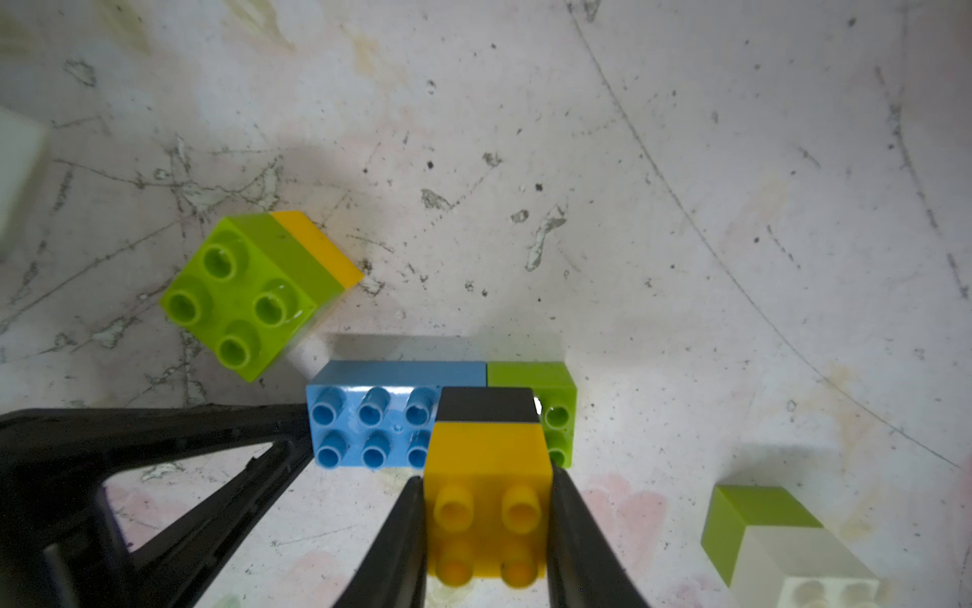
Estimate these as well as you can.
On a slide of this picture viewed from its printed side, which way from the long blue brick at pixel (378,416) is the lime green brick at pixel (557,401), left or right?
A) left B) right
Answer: B
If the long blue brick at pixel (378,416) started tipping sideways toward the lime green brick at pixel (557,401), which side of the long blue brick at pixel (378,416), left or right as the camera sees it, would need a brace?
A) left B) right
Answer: B
